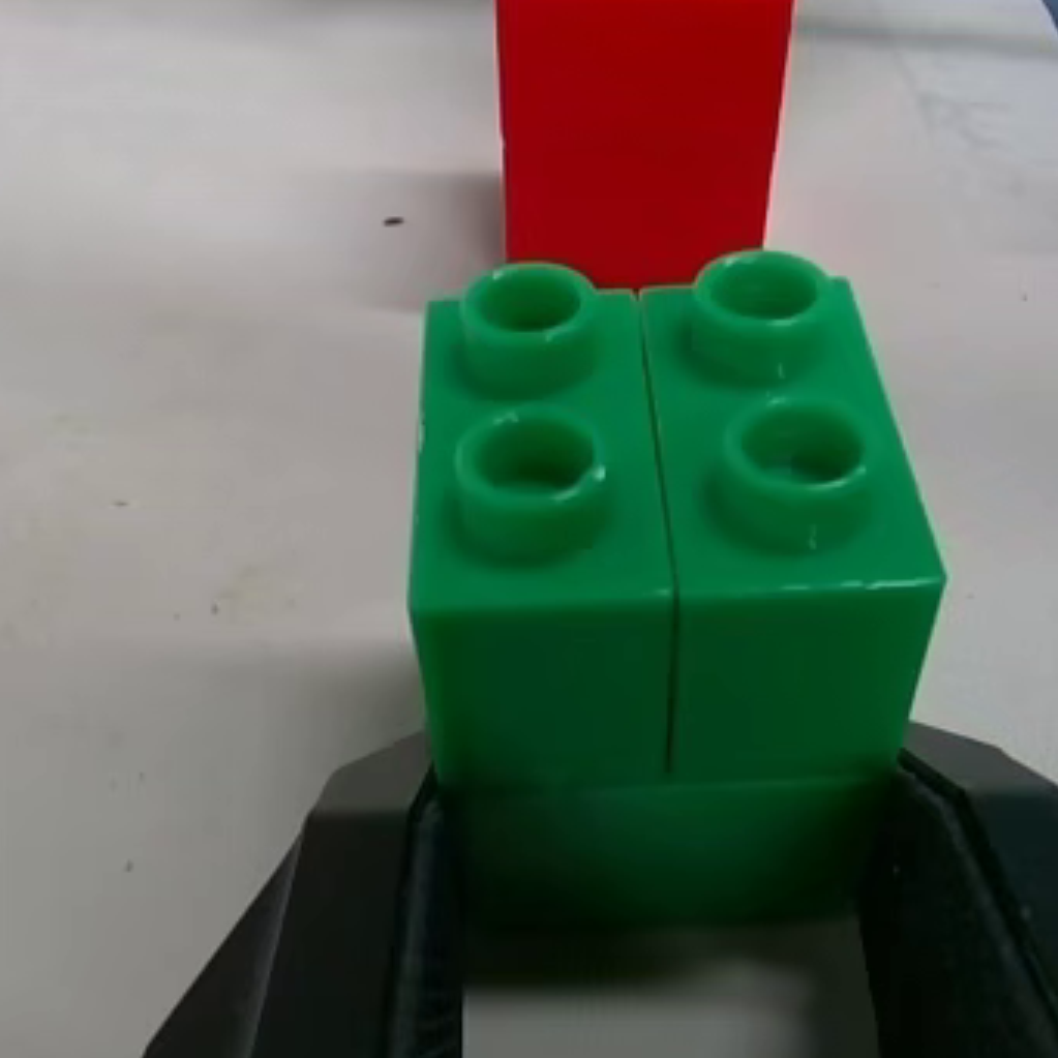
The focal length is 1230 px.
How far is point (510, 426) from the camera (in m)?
0.084
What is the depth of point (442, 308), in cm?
9.9
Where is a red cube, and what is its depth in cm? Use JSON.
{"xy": [643, 97], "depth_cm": 12.9}
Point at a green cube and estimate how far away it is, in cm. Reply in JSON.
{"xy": [687, 541], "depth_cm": 8.0}
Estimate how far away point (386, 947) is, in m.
0.076
